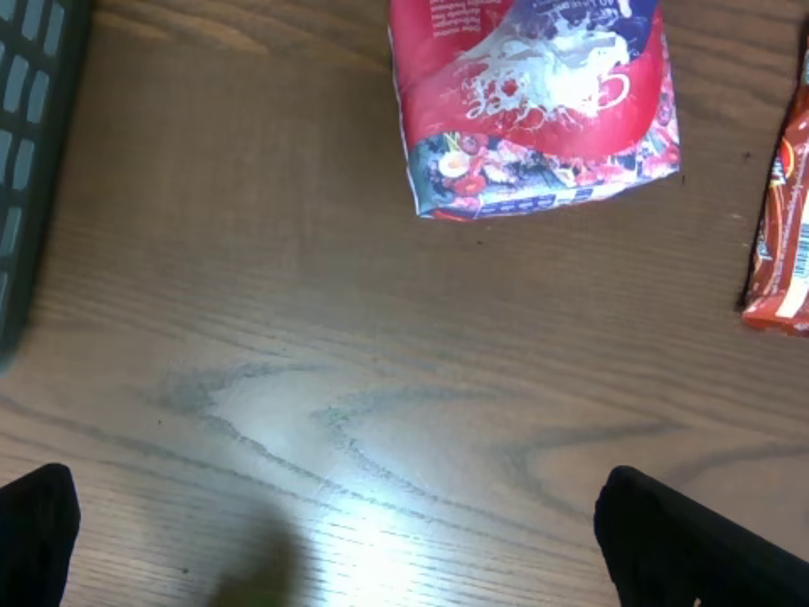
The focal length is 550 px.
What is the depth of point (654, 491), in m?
0.08
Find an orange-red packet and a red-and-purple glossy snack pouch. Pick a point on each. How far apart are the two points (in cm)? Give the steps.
Orange-red packet: at (803, 280), depth ≈ 31.1 cm
Red-and-purple glossy snack pouch: at (536, 81), depth ≈ 26.2 cm
Gap in the image plane ≈ 19.5 cm
Depth gap = 31.1 - 26.2 = 4.9 cm
Total distance = √(gap in the image plane² + depth gap²) = √(19.5² + 4.9²) = 20.1 cm
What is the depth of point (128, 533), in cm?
35.4
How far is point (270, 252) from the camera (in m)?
0.34
